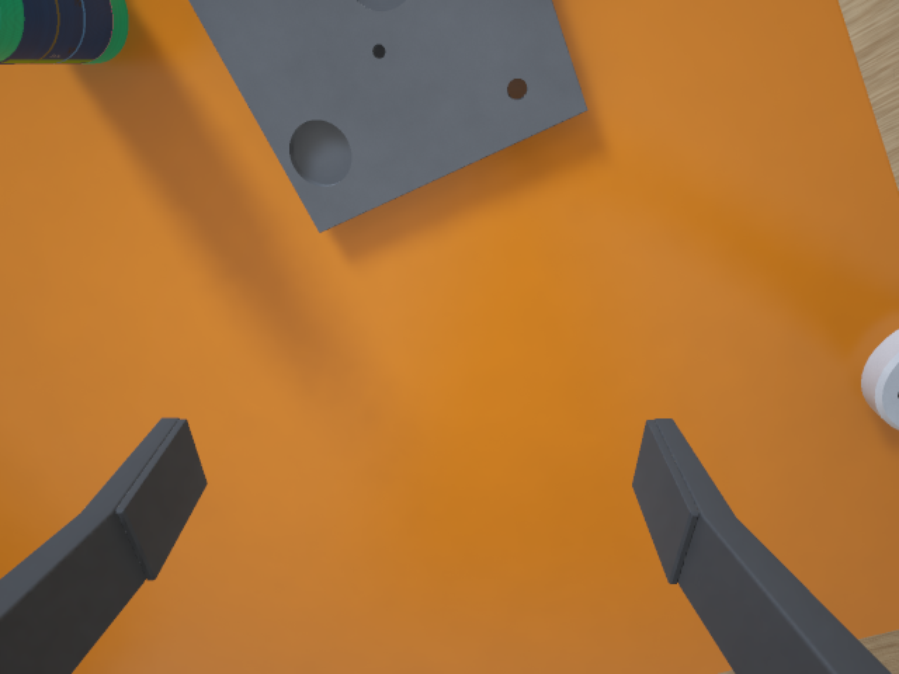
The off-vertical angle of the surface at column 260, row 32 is 90 degrees.
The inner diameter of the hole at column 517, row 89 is 1.2 cm.
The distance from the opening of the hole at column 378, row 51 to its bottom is 0.7 cm.
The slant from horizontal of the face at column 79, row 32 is 90 degrees.
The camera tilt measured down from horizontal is 62 degrees.
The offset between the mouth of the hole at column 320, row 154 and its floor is 0.7 cm.
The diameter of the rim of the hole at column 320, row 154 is 4.1 cm.
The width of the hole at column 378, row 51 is 0.8 cm.
